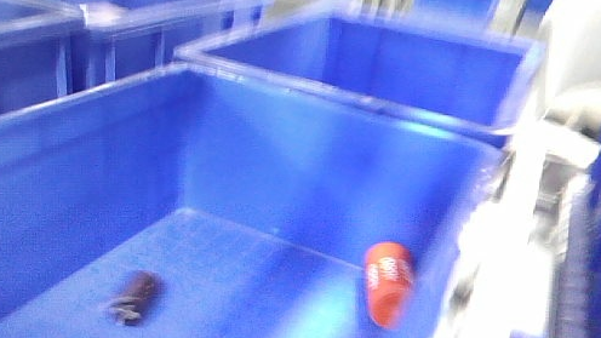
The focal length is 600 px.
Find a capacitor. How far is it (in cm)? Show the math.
Pixel: (133, 297)
Edges: (124, 288), (148, 307)
Size in pixels = √((148 − 124)² + (307 − 288)²) = 31 px
Real size ≈ 2.5 cm
Depth = focal length × real size ÷ size in pixels = 600 × 2.5 ÷ 31 = 48.4 cm
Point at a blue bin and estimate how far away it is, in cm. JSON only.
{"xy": [270, 143], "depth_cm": 59.0}
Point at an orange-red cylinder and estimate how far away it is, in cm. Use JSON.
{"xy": [389, 279], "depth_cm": 52.3}
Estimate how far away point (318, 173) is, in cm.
58.5
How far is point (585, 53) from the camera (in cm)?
134.6
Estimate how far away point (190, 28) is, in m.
0.787
